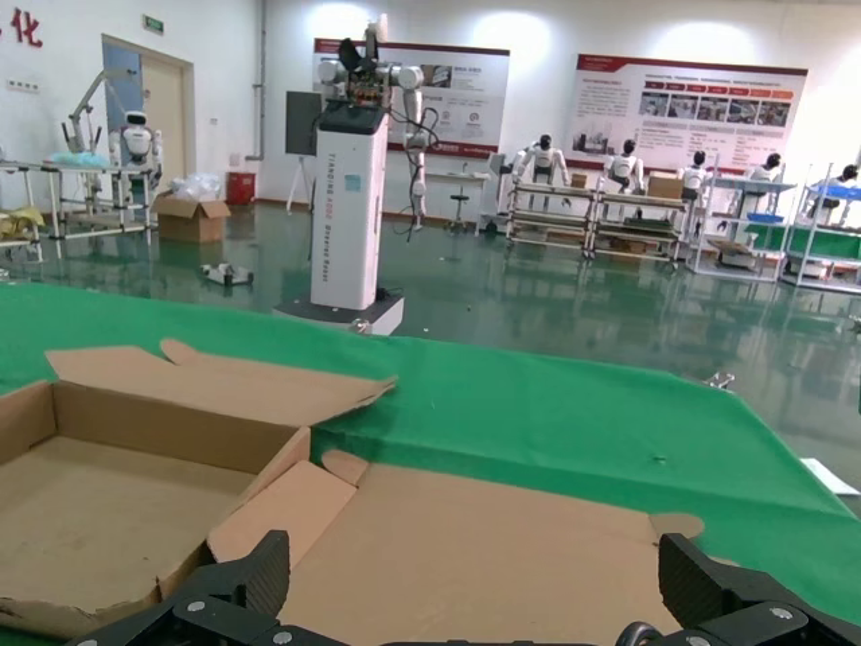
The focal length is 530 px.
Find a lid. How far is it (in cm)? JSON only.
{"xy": [306, 397], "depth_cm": 54.3}
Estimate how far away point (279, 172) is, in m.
6.985
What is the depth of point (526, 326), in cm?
346.1
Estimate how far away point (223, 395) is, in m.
0.507
